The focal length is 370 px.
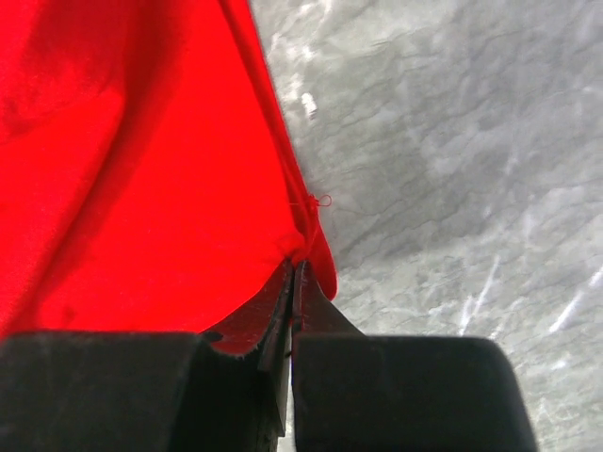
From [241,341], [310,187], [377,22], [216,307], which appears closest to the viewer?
[241,341]

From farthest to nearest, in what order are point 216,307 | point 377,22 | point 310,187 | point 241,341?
point 216,307
point 310,187
point 377,22
point 241,341

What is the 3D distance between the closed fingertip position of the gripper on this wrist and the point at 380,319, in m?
0.049

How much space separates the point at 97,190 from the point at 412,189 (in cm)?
11.5

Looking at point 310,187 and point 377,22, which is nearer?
point 377,22

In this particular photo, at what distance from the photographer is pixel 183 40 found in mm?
110

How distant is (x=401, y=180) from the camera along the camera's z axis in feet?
0.445

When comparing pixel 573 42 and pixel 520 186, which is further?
pixel 520 186

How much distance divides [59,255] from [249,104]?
0.323 ft

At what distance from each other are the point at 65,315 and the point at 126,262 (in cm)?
4.4

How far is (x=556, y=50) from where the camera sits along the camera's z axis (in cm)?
11.6

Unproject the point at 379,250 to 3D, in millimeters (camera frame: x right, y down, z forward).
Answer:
(29, 11, 150)

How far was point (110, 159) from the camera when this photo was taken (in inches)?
5.02

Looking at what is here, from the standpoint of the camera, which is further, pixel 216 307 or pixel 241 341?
pixel 216 307

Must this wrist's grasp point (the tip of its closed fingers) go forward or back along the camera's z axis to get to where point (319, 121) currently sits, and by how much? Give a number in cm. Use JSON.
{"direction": "back", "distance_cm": 2.5}

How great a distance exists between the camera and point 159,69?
0.373ft

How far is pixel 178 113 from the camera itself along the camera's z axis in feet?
0.394

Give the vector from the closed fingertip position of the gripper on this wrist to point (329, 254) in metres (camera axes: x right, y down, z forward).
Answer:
(0.014, -0.006, 0.001)

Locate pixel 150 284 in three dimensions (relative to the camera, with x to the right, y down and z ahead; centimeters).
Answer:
(-6.5, 2.5, 15.2)

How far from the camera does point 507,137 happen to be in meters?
0.129

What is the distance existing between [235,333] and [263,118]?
7.3cm

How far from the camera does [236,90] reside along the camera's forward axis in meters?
0.117

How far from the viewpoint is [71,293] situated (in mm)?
154

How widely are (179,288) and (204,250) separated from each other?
0.023m

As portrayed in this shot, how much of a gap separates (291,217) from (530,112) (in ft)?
0.297

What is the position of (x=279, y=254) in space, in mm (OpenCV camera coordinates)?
(-12, 12, 145)

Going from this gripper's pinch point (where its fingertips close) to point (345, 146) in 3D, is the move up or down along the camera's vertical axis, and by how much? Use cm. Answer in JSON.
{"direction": "up", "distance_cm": 4.5}
